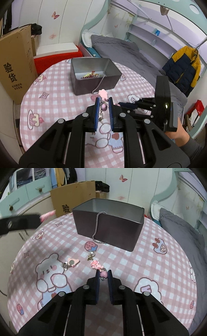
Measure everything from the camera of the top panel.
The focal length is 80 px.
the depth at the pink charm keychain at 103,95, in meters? 0.13 meters
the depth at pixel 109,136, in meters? 0.16 meters
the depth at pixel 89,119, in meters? 0.08 meters
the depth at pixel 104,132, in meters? 0.17 meters
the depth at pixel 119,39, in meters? 1.35 meters
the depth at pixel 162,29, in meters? 1.04 meters
